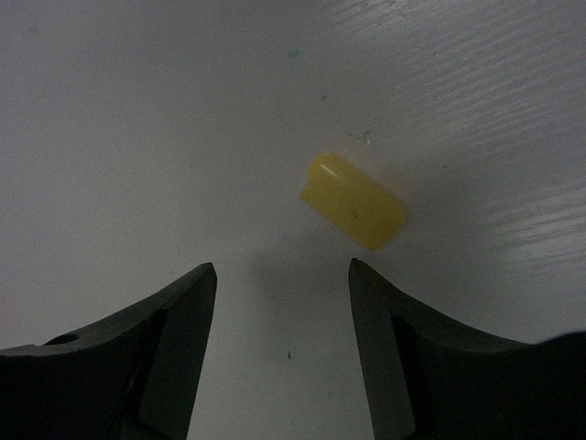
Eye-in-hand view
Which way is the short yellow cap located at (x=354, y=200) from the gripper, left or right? That's right.
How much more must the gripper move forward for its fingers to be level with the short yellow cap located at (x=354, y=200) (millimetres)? 28 millimeters.
